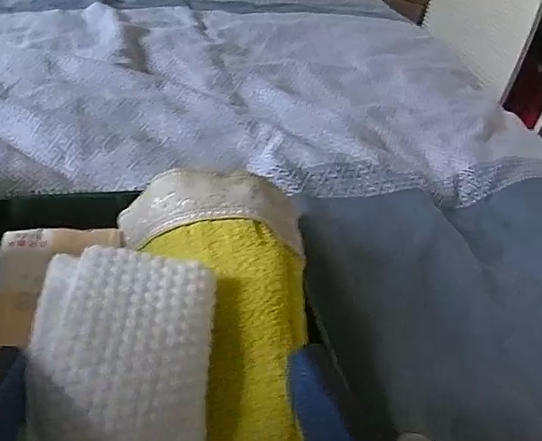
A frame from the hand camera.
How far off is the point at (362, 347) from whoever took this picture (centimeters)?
20 centimeters
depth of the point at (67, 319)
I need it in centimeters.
12 centimeters
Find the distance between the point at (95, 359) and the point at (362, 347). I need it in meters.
0.12 meters
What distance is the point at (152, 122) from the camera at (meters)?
0.30 meters
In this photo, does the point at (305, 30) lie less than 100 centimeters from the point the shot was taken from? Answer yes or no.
Yes
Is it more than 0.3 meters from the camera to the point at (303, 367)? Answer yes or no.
No
